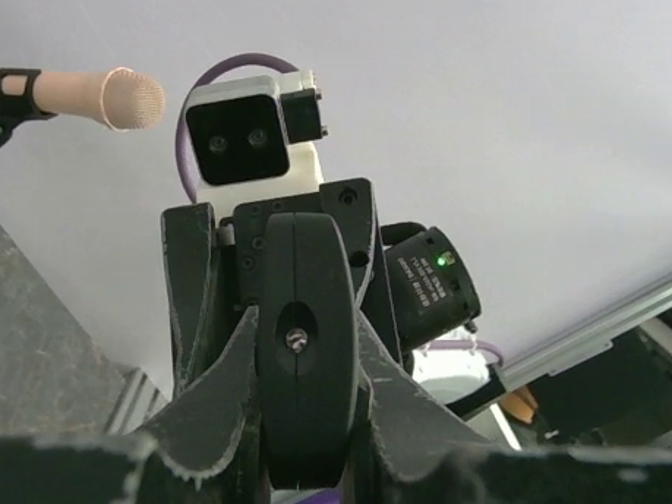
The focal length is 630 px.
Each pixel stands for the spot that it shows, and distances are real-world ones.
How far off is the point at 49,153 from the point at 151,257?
18.8cm

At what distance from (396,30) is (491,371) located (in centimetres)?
44.4

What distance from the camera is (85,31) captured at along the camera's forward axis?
2.500 feet

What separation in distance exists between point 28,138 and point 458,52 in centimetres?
56.0

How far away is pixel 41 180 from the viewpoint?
0.81 metres

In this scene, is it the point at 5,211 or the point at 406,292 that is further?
the point at 5,211

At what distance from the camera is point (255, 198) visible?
289mm

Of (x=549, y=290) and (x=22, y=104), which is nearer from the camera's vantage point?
(x=22, y=104)

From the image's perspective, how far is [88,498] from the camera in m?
0.03

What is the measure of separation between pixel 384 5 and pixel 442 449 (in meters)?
0.78

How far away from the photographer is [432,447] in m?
0.07

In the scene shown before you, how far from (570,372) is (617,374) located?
75 millimetres

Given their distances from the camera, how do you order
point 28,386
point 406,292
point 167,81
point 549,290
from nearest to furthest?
point 406,292 < point 28,386 < point 167,81 < point 549,290

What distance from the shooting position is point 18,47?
0.76m

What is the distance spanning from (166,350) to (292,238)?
2.839 ft

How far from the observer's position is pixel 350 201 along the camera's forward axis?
0.857 feet

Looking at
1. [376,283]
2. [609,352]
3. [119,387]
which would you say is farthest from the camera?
[609,352]

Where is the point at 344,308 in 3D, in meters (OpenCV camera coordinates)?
(0.001, 0.007, 0.085)

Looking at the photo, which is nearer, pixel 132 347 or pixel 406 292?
pixel 406 292

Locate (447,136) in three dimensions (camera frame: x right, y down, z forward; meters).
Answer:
(0.146, -0.152, 0.836)

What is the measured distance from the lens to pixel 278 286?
0.281ft

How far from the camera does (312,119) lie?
28.1cm

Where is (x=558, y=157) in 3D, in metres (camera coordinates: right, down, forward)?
(0.299, -0.128, 0.855)
